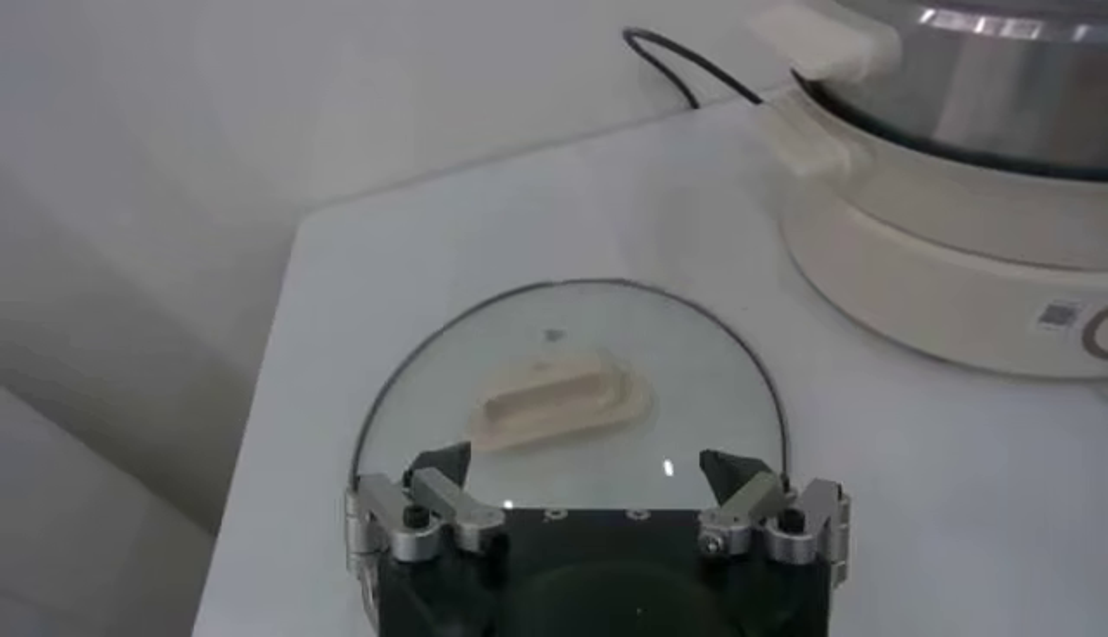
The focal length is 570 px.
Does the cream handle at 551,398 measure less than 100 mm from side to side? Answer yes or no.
Yes
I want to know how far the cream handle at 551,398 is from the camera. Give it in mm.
Roughly 343 mm
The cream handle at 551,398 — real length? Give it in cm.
Roughly 10.8 cm
